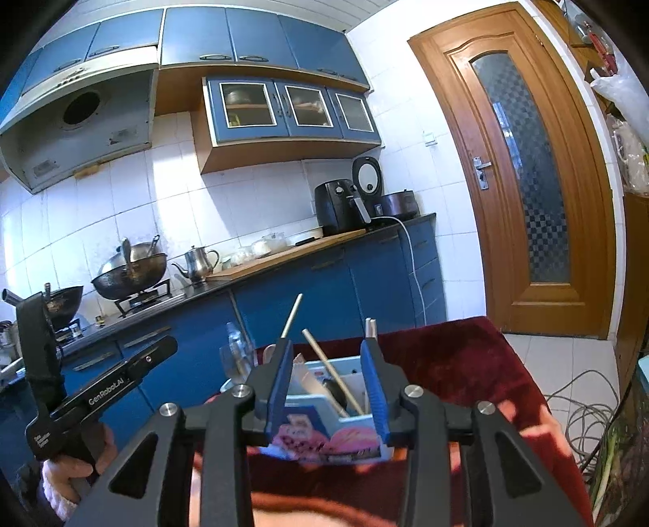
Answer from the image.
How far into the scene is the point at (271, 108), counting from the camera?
around 95.5 centimeters
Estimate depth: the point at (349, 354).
around 50.3 centimeters
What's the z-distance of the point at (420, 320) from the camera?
around 131.2 centimeters
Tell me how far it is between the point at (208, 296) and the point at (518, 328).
around 155.2 centimeters
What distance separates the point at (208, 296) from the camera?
around 64.9 centimeters
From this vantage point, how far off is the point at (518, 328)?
around 111.2 centimeters
